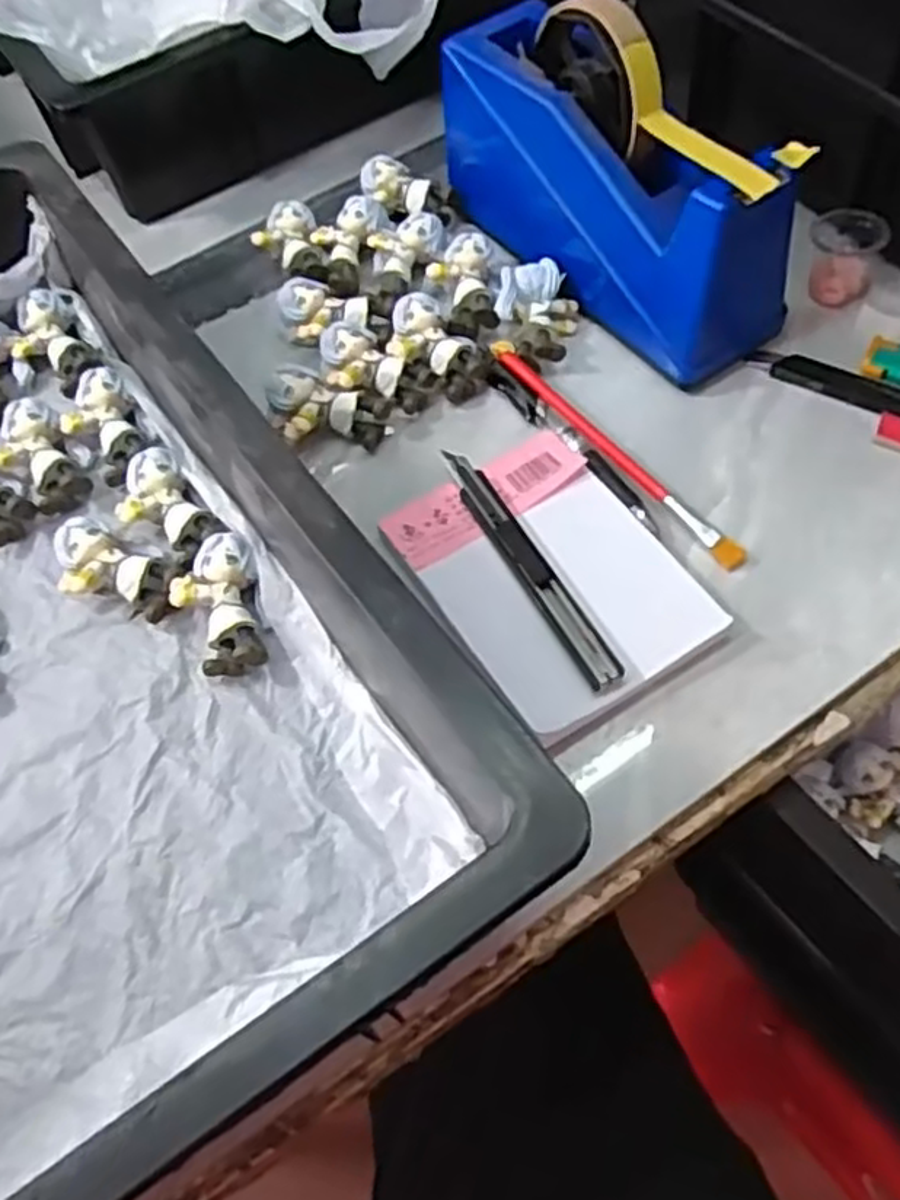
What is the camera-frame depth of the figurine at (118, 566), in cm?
41.6
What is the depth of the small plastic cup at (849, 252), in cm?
48.5
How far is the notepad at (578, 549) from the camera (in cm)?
40.6
